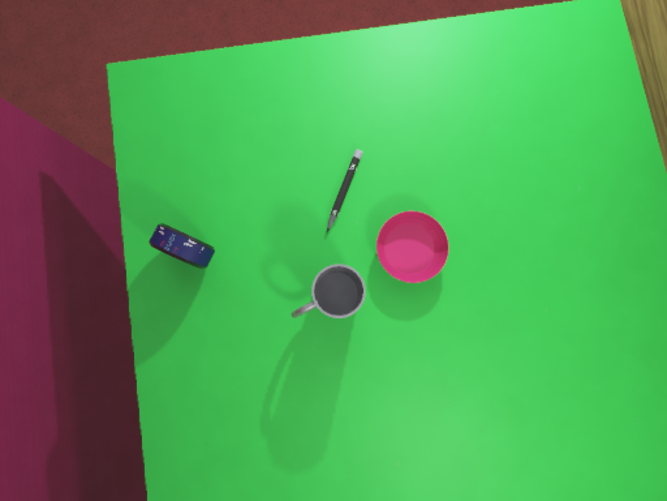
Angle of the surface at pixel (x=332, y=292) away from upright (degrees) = 90
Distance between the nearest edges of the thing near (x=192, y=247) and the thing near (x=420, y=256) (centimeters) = 23.2
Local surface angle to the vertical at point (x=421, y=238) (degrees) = 89
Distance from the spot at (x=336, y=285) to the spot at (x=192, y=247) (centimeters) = 21.3
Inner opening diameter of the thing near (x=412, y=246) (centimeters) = 10.3
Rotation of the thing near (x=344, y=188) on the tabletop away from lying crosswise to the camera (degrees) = 69
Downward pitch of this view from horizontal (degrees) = 82
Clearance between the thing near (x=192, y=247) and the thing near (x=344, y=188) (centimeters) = 16.5
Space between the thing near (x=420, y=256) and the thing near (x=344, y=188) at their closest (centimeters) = 6.9
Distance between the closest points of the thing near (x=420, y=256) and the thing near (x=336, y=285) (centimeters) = 4.2
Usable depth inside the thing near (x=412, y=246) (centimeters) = 2.5
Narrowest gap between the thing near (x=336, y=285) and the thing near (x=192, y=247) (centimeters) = 13.9
